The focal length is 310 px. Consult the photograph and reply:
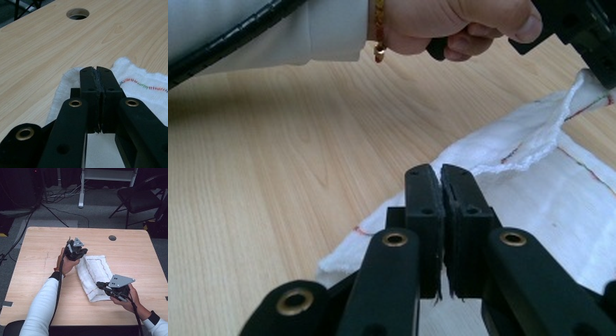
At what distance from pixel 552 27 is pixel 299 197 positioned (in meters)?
0.201

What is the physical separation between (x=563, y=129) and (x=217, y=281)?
0.321m

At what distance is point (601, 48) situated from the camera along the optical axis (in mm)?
190

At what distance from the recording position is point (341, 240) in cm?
20.2

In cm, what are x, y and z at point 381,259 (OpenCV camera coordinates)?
(-0.2, 1.9, 6.3)

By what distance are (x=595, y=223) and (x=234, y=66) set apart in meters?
0.297

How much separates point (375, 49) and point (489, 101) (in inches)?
5.85

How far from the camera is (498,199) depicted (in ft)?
0.758

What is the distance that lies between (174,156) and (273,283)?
0.130 metres

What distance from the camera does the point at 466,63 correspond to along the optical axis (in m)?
0.363

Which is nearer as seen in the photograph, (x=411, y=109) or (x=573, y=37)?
(x=573, y=37)

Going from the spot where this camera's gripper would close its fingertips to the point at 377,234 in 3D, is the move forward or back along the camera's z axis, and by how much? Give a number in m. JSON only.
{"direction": "back", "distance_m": 0.039}

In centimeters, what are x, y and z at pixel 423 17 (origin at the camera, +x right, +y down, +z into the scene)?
(2.0, -9.7, 19.3)

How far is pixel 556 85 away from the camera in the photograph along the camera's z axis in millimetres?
357

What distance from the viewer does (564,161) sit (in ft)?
0.892

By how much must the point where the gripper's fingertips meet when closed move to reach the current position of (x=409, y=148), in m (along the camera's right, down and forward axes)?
(0.000, -0.024, 0.151)

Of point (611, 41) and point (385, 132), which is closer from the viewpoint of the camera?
point (611, 41)

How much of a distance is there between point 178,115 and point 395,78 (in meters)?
0.198

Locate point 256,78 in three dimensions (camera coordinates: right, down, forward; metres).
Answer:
(-0.129, -0.086, 0.301)

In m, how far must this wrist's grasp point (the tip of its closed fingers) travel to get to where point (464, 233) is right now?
0.038

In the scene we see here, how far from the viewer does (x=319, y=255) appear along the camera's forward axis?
19.5cm

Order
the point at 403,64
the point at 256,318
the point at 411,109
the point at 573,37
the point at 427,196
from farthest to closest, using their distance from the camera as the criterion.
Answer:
the point at 403,64 > the point at 411,109 > the point at 573,37 > the point at 427,196 > the point at 256,318

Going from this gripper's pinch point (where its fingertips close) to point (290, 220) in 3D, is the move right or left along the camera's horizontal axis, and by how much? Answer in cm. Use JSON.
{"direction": "left", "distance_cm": 8.3}

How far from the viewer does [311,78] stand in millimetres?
311

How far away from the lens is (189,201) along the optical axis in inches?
8.29

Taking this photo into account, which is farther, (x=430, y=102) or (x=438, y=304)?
(x=430, y=102)

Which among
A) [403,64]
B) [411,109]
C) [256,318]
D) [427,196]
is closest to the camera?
[256,318]
